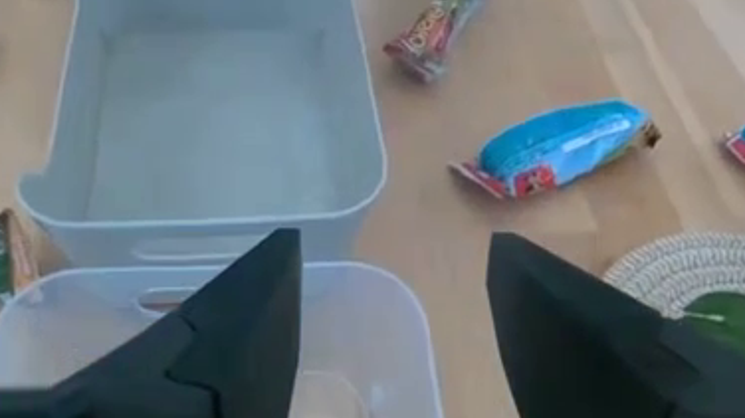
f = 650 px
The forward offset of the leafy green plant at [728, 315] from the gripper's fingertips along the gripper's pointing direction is 4.5 inches.
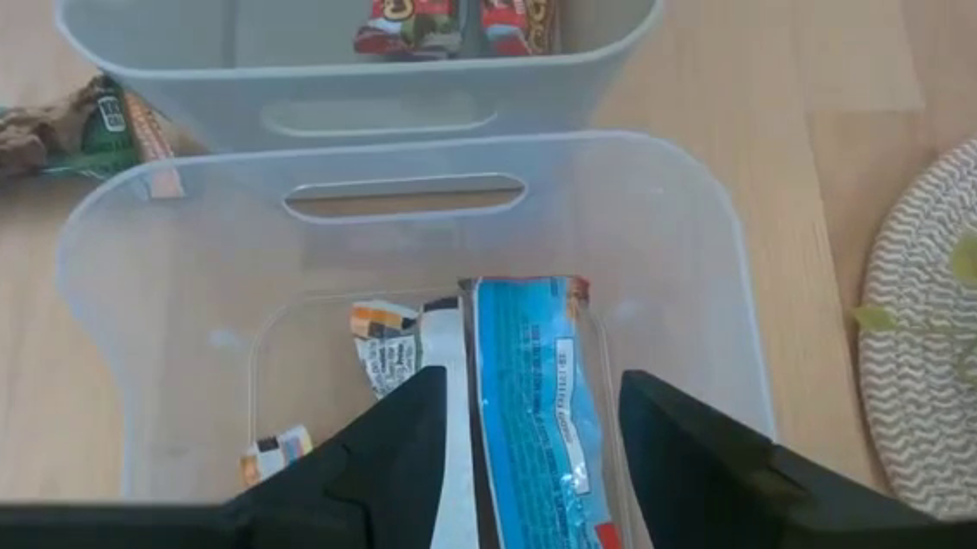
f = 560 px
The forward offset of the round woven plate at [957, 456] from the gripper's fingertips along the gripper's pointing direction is 2.0 inches.
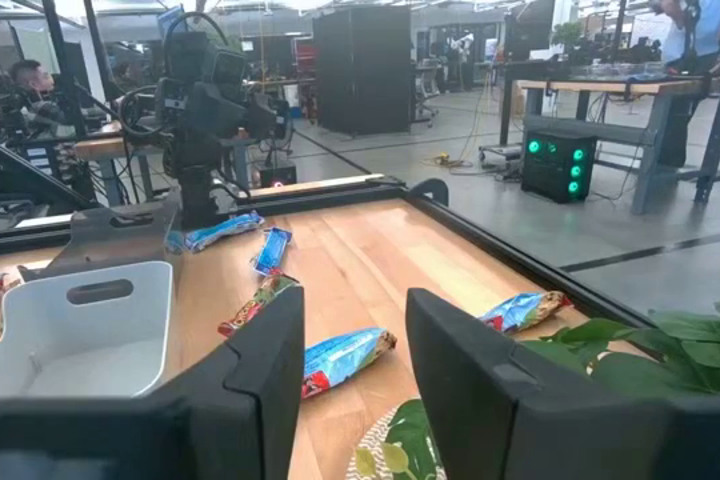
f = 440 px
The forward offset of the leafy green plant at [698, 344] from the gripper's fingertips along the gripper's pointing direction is 1.8 inches.
